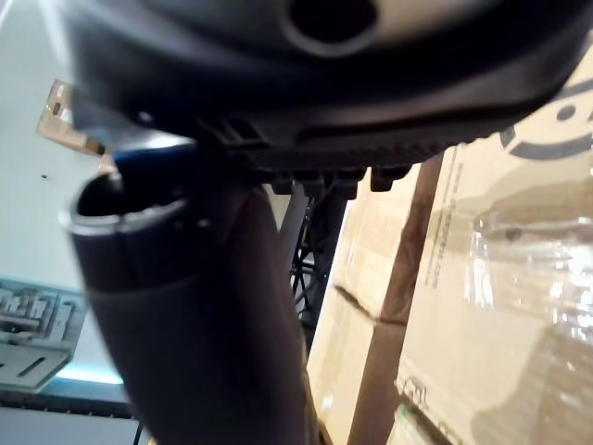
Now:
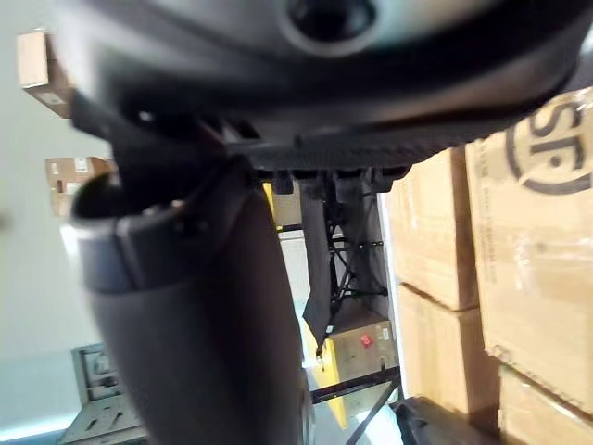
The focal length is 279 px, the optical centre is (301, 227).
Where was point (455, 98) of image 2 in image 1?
on the gripper
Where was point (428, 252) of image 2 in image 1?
[372, 246]
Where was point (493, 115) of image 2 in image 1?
on the gripper
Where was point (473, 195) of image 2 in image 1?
[445, 170]
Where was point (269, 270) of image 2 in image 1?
on the gripper
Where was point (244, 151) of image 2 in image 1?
on the gripper
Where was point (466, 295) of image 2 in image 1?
[395, 303]
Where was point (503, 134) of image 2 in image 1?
hidden
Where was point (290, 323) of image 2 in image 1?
on the gripper
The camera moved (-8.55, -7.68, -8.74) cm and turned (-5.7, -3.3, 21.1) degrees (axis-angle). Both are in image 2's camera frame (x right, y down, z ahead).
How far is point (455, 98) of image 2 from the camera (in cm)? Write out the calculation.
Match in image 1: it moves with the camera, so can't triangulate
Estimated depth: about 4.9 cm
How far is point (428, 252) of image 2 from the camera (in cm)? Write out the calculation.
Match in image 1: (372, 246)
Lens distortion: small
Corrected for the turn = (372, 246) rotated by (5.7, 3.3, -21.1) degrees = (386, 189)
Parallax in y = 189 - 252 = -63 px
Pixels from centre = 189 - 227 = -38 px
Depth = (focal length * move down - pixels from centre * move ahead) / parallax = (279 * (-7.68) - (-38) * (-8.74)) / (-63) = (-2142.72 - 332.12) / (-63) = -2474.84 / (-63) = 39.3 cm
